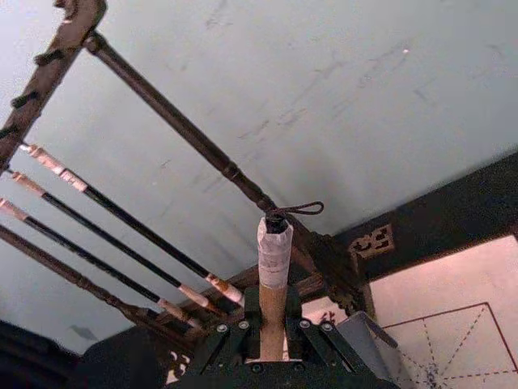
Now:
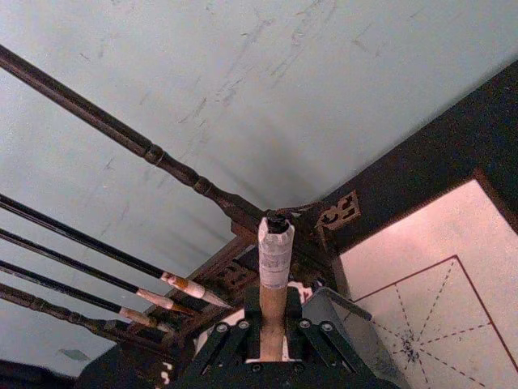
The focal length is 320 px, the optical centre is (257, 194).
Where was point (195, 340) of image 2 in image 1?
hidden
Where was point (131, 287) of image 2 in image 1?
[174, 281]
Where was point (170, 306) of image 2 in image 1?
[205, 305]
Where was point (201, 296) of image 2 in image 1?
[238, 300]
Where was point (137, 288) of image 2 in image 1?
[180, 283]
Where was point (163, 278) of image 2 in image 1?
[208, 278]
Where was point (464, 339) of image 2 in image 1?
[488, 381]
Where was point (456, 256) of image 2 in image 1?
[486, 303]
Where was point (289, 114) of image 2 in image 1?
[341, 145]
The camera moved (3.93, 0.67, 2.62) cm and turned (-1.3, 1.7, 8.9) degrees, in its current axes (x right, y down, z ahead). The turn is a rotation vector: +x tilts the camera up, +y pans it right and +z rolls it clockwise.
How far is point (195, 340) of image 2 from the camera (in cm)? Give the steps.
Same point in image 1: hidden, so can't triangulate
Depth: about 43.9 cm
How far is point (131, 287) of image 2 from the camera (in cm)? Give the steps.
Same point in image 1: (174, 281)
Lens distortion: small
Corrected for the turn = (174, 281) rotated by (1.3, -1.7, -8.9) degrees = (178, 286)
Shift in x = 178 - 131 = 47 px
Pixels from centre = 178 - 257 = -79 px
Depth = (focal length * move right - pixels from centre * move ahead) / shift = (320 * 3.93 - (-79) * 2.62) / 47 = (1257.6 - (-206.98)) / 47 = 1464.58 / 47 = 31.2 cm
